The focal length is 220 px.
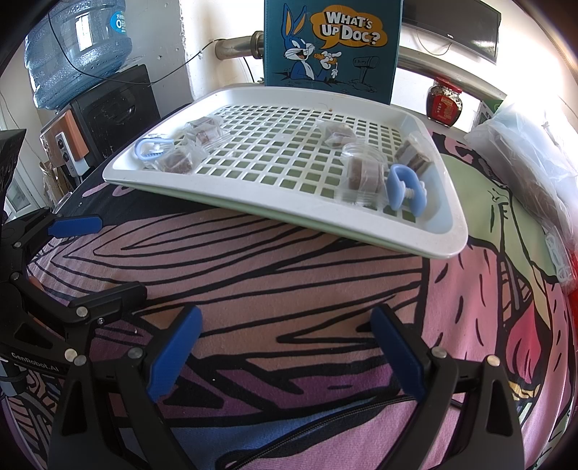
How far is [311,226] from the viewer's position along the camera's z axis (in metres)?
0.120

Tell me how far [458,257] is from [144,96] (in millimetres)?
615

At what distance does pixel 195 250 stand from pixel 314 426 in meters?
0.130

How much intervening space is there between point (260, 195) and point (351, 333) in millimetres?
90

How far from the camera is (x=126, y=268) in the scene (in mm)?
134

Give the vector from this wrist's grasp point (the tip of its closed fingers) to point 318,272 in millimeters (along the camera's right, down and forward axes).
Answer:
(18, -20, 4)

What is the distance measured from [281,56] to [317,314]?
0.458 m

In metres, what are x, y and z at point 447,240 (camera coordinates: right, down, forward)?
(0.092, -0.002, 0.102)

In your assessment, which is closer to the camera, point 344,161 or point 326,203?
point 326,203

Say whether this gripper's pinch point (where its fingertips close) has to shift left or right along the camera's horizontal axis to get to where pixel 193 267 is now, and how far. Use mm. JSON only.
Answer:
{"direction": "left", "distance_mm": 62}

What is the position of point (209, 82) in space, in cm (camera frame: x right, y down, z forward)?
(-19.6, -41.0, 43.0)

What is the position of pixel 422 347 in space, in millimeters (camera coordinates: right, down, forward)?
(53, 40, 68)

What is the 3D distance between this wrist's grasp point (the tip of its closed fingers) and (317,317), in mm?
21

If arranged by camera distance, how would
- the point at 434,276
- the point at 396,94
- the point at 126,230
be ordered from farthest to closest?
the point at 396,94 > the point at 126,230 > the point at 434,276

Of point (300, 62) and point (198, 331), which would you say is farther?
point (300, 62)

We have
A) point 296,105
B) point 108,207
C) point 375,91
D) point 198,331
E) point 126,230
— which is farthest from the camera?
point 375,91

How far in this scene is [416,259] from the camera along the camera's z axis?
136 mm

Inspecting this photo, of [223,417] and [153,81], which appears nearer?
[223,417]

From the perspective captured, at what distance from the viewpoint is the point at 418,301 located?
0.118 meters

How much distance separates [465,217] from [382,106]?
0.187 metres

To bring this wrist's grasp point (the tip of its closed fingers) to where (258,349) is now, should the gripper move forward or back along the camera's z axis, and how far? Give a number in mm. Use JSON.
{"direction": "back", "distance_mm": 23}

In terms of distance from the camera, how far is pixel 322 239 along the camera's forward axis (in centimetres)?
14.9

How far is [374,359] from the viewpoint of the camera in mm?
100

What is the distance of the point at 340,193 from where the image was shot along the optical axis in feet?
0.518

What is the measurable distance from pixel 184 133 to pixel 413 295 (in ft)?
0.985

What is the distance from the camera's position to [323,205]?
0.374 feet

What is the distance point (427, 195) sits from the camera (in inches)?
5.98
